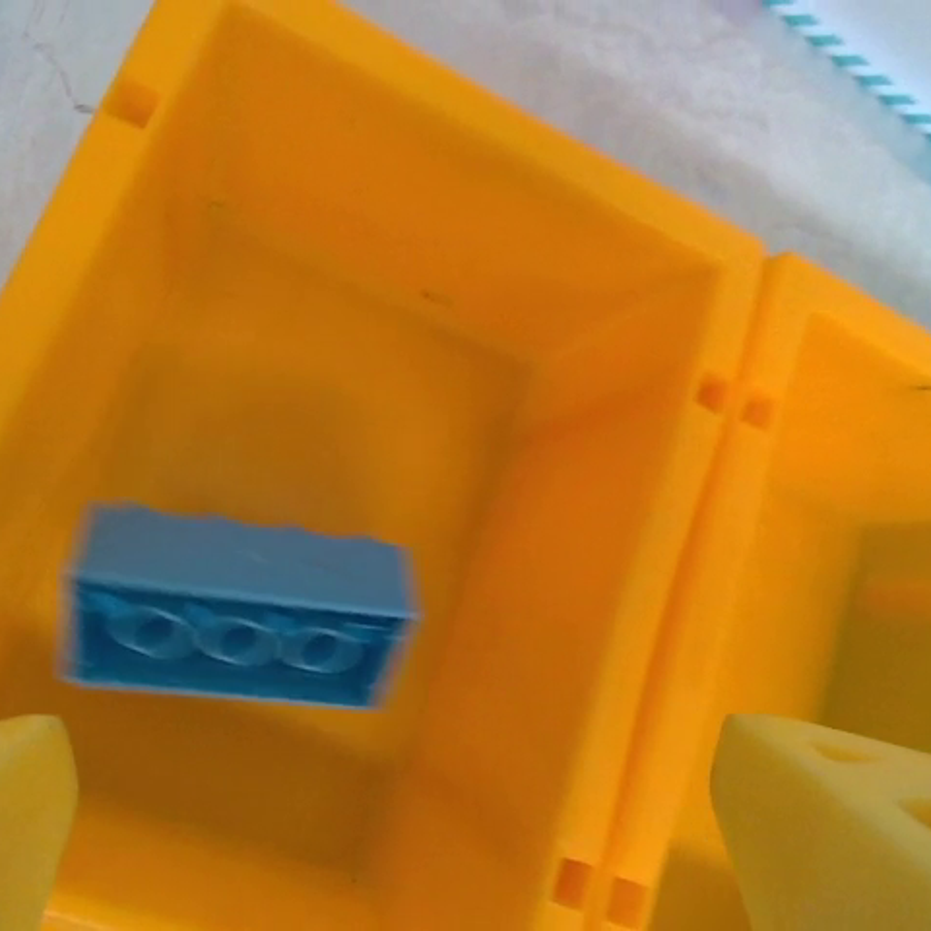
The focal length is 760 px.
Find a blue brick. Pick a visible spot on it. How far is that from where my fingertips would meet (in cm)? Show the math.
Where the fingertips would meet: at (393, 756), depth ≈ 9.3 cm
Blue brick: at (200, 606), depth ≈ 14.6 cm
Forward = object depth − fingertip depth = 14.6 − 9.3 = 5.3 cm
Right of the fingertips ≈ -3.6 cm
Down from the fingertips ≈ -0.9 cm
Total distance = √(forward² + right² + down²) = √(5.3² + (-3.6)² + (-0.9)²) = 6.5 cm
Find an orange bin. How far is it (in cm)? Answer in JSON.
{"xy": [322, 291], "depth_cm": 19.9}
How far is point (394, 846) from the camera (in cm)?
17.7
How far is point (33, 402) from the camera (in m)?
0.12
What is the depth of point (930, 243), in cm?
26.7
